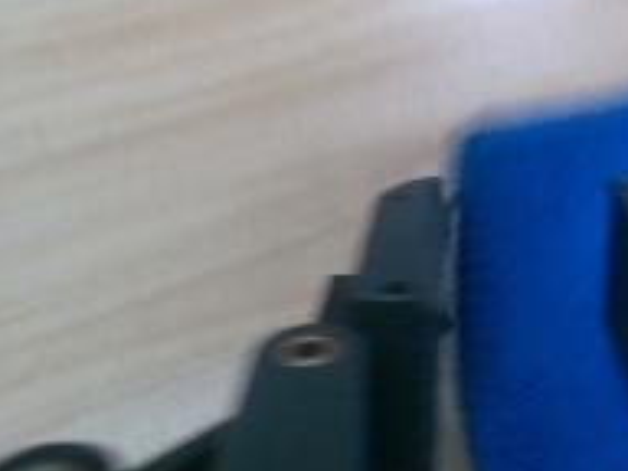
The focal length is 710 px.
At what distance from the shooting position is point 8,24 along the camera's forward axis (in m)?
0.202

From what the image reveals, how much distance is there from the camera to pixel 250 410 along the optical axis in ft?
0.211

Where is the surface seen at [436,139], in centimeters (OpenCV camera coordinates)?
(3.1, -2.4, 17.6)

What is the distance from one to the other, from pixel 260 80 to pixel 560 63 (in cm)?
8.2

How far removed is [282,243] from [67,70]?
7.6cm

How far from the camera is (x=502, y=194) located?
0.165 meters

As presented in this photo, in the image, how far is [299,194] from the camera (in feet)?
0.558

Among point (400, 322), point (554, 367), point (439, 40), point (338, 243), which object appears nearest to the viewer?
point (400, 322)

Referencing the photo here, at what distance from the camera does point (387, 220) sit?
9.5 centimetres

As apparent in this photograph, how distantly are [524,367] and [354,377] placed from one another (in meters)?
0.081

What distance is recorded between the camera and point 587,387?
13.4cm

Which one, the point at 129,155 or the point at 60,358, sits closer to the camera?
the point at 60,358

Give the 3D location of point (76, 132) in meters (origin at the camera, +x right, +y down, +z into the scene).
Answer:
(-0.055, -0.025, 0.183)

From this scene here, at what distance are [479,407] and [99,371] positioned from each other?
7.5cm

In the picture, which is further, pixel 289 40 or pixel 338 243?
pixel 289 40

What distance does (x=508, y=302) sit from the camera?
0.150m

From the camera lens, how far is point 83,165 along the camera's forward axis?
0.178 metres

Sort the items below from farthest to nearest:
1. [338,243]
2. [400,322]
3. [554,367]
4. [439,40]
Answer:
[439,40] > [338,243] > [554,367] > [400,322]

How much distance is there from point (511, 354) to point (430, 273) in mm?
68

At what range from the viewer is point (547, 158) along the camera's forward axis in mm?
169

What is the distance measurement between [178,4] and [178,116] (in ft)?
0.130

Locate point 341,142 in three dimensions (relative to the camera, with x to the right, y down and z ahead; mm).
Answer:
(7, -23, 177)

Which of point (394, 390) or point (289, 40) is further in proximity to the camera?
point (289, 40)
